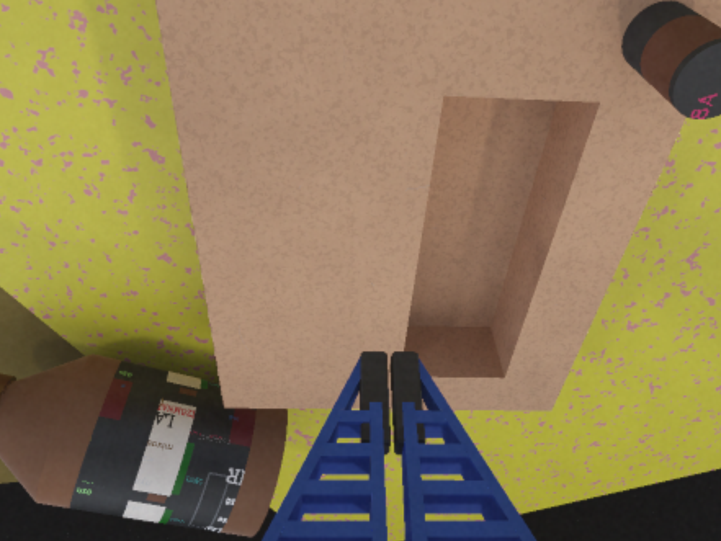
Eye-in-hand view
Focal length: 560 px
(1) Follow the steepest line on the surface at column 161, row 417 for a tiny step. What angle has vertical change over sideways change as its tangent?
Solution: ~78 deg
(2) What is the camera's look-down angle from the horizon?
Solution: ~48 deg
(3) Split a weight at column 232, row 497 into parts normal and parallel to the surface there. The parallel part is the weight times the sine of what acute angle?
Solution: ~31 deg
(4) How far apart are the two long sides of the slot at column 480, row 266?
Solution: ~42 millimetres
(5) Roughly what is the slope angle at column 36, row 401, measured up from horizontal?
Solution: ~79 deg
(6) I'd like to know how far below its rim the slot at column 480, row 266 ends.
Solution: ~27 millimetres
